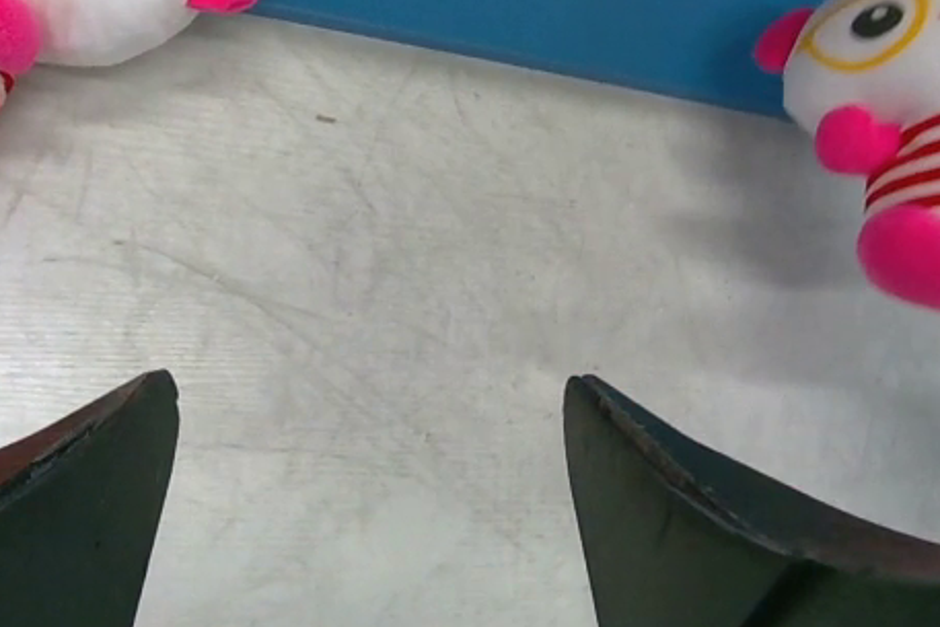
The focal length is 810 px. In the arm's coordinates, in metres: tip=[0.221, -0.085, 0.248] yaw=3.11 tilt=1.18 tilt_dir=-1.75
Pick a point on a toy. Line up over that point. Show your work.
Toy: pixel (924, 72)
Going straight down, the gripper lands at: (214, 463)
Offset right in the image ≈ 0.281 m
Offset up in the image ≈ 0.173 m
Image right, in the arm's axes = (cos(yaw), sin(yaw)) = (cos(3.11), sin(3.11)) = (-1.000, 0.032)
Image up, in the arm's axes = (-sin(yaw), cos(yaw)) = (-0.032, -1.000)
Move = offset right × image right + offset up × image up = 0.281 × (-1.000, 0.032) + 0.173 × (-0.032, -1.000) = (-0.287, -0.164) m
New position = tip + move = (0.221, -0.085) + (-0.287, -0.164) = (-0.066, -0.249) m
Length of the move = √((-0.287)² + (-0.164)²) = 0.331 m
Lined up already (within 0.02 m)? 0.331 ≥ 0.02, so no
